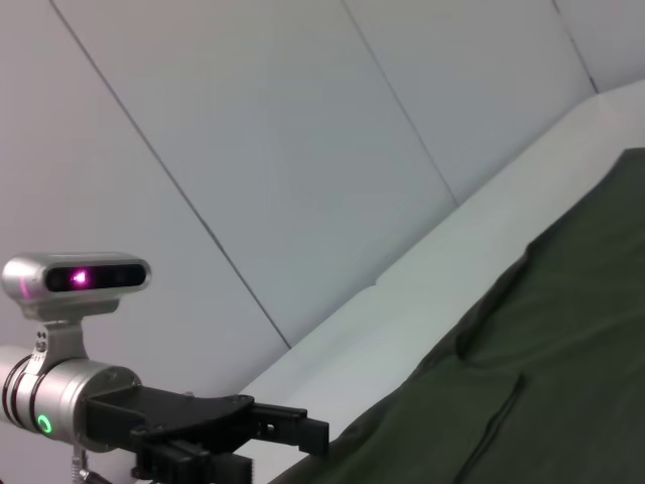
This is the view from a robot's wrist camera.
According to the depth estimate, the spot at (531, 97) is 1121mm from the camera.
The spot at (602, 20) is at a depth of 1065mm.
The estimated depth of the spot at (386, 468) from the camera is 492mm.
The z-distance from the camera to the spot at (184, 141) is 858mm.
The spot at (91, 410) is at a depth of 369mm.
